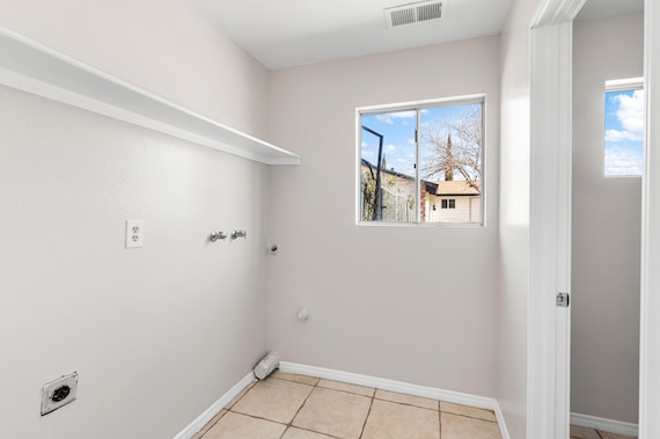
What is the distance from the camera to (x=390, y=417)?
6.54ft

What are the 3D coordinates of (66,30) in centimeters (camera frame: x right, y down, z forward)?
(-101, -73, 117)

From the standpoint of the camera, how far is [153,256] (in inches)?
61.8

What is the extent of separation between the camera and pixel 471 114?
2167mm

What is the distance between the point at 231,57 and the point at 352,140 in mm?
1024

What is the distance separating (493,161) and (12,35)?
2286 millimetres

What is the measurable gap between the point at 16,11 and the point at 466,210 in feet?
7.98

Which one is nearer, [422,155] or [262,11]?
[262,11]

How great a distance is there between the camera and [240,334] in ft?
7.42

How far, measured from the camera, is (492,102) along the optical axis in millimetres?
2016

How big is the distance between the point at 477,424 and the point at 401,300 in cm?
84

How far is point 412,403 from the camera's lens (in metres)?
2.14

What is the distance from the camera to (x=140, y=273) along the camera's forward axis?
151cm

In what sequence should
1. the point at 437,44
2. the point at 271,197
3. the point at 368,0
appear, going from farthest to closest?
the point at 271,197 → the point at 437,44 → the point at 368,0

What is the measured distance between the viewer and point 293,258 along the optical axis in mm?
2516

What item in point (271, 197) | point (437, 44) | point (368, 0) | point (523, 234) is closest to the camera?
point (523, 234)

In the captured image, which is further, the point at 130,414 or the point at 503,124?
the point at 503,124

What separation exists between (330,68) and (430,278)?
1.75 metres

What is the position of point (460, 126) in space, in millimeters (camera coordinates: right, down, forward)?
(942, -671, 2208)

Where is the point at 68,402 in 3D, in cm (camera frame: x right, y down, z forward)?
(-102, 71, 124)

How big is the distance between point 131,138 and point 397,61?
1.79 m

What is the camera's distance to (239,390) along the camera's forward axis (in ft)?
7.33

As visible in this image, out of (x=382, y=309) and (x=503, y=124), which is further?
(x=382, y=309)
